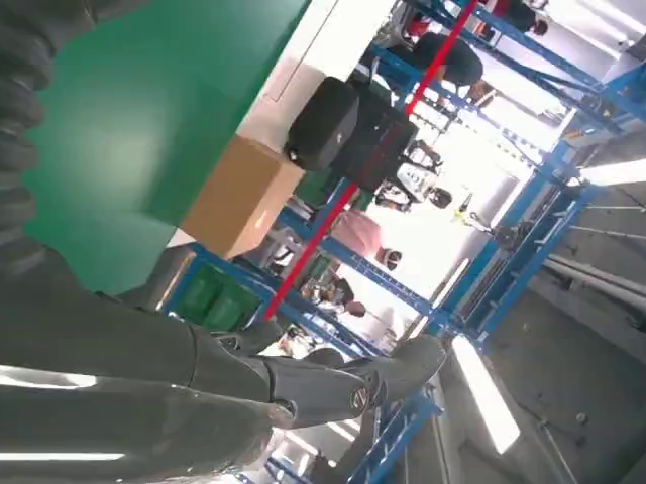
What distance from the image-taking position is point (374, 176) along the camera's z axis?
94.54 inches

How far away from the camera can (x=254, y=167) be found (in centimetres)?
79.9

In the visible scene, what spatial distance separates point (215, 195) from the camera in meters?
0.815

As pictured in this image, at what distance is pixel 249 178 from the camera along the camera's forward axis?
802 millimetres

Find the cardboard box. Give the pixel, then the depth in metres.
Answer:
(241,197), 0.807 metres

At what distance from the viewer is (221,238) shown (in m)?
0.820

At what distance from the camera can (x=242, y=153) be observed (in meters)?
0.802
